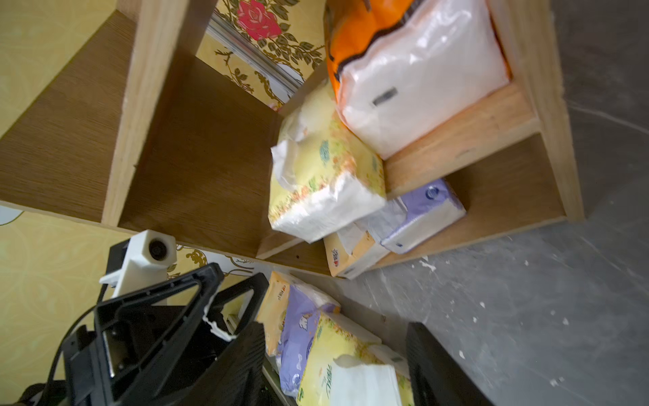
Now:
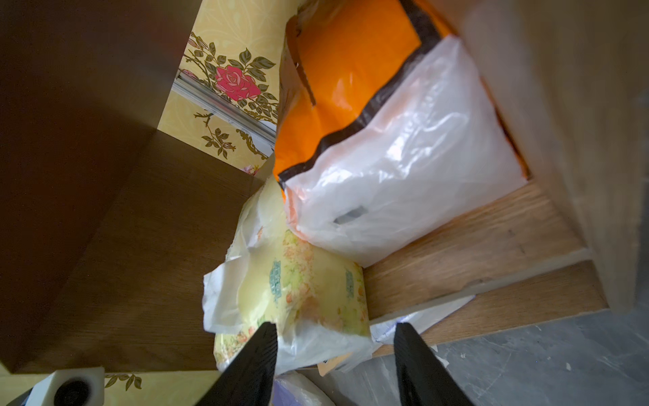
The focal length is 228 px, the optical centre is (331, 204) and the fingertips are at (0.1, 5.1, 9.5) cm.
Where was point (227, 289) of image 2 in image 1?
[289, 157]
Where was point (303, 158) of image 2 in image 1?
[357, 50]
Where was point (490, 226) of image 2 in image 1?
[479, 116]
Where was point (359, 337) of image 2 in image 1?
[379, 197]
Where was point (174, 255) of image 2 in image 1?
[217, 167]
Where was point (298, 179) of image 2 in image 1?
[353, 65]
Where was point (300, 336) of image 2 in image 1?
[341, 187]
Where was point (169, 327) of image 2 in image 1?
[217, 220]
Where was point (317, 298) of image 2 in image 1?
[354, 161]
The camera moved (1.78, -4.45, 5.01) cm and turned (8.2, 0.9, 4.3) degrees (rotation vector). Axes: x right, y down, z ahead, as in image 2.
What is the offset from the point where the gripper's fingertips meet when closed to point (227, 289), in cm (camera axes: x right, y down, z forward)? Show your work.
Match in image 1: (289, 157)
Lens distortion: small, but non-square pixels can throw off triangulation
Depth ≈ 11.9 cm
Right of the camera ≈ -5.4 cm
Down from the camera ≈ 4.2 cm
From the fingertips = (right, down, depth) − fingertips = (-5.4, 4.2, 11.9) − (0.1, 5.1, 9.5) = (-5.5, -0.9, 2.4) cm
Is that point where the fingertips would close? no
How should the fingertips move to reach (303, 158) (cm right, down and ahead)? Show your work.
Match in image 1: (357, 50)
Lens distortion: small, but non-square pixels can throw off triangulation
Depth ≈ 8.3 cm
Right of the camera ≈ -1.0 cm
Down from the camera ≈ -1.5 cm
From the fingertips = (right, down, depth) − fingertips = (-1.0, -1.5, 8.3) − (0.1, 5.1, 9.5) = (-1.1, -6.6, -1.2) cm
Is that point where the fingertips would close? no
